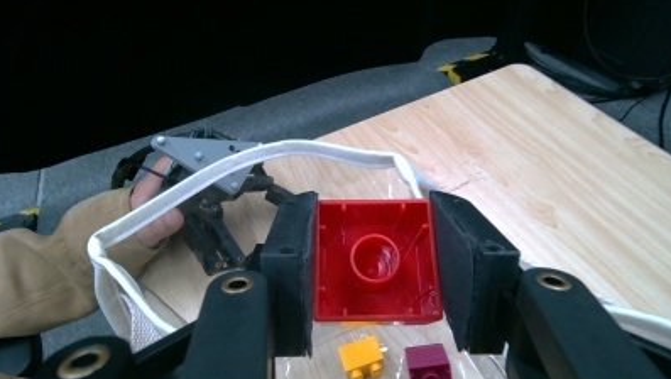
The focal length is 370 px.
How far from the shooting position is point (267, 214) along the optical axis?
41.9cm

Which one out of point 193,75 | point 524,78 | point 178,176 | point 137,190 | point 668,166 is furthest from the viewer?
point 193,75

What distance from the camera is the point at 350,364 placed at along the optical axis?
0.277 meters

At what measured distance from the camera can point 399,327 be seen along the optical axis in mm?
322

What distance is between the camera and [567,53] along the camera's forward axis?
151.7cm

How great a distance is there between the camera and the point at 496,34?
5.307 feet

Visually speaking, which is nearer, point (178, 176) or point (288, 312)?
point (288, 312)

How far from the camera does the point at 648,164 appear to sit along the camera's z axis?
0.410m

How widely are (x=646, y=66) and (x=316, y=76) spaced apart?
3.993ft

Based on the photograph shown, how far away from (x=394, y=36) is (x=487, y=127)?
42.67 inches

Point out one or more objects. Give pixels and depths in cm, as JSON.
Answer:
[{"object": "magenta brick", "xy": [428, 368], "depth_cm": 27.4}, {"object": "orange brick", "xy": [360, 361], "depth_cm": 27.8}, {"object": "red brick", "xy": [376, 259], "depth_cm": 9.9}]

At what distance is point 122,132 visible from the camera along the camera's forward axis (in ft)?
4.309

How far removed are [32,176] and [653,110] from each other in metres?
2.381

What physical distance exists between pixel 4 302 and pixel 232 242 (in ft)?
0.709

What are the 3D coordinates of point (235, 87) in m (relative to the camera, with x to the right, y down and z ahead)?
(-0.362, -0.371, 1.344)

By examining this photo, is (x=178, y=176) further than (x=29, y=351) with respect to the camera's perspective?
No

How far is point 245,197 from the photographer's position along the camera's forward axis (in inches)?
17.29

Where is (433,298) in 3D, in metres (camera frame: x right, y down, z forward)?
(0.024, 0.027, 0.090)
